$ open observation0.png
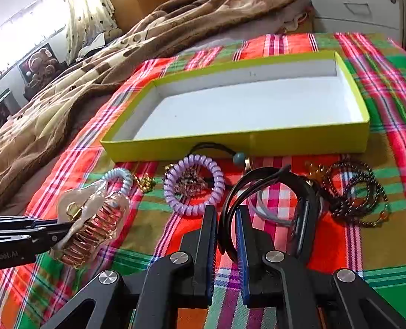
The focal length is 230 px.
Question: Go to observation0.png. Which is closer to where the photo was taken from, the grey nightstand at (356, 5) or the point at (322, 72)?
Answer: point at (322, 72)

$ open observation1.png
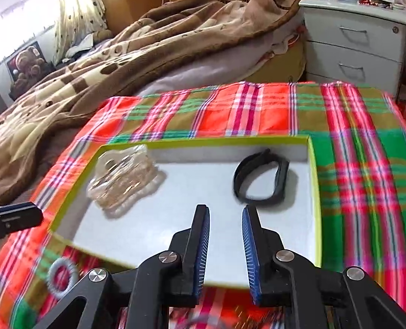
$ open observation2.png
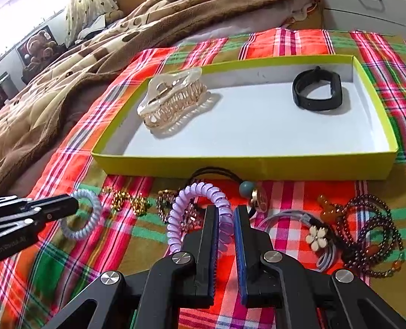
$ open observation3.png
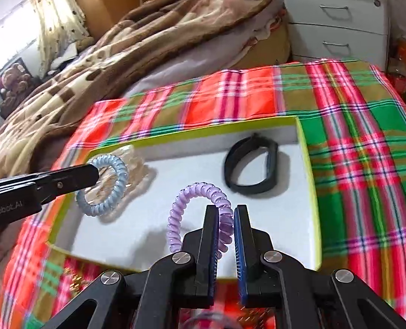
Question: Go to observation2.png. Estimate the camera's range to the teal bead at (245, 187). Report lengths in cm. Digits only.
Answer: 16.4

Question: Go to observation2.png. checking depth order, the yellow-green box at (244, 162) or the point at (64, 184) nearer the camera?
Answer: yellow-green box at (244, 162)

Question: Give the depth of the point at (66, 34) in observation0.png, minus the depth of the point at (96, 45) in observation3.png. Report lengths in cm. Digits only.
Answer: 67.3

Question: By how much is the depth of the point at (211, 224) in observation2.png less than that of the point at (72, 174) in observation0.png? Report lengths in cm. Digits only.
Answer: 20.0

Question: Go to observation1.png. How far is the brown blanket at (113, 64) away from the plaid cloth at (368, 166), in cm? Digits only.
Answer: 91.6

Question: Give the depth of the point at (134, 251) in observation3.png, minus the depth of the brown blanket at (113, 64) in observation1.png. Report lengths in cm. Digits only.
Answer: -60.7

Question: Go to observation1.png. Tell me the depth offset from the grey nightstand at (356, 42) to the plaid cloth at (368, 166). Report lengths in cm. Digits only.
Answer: -37.1

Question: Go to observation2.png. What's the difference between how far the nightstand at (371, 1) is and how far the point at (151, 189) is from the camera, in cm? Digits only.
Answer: 26.7

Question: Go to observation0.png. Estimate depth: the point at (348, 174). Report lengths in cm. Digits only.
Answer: 15.8

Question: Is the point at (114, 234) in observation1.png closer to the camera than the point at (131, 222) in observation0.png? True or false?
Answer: false

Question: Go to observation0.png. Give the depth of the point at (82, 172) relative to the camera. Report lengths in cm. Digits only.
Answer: 29.3

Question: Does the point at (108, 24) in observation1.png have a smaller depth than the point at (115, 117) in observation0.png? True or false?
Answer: false

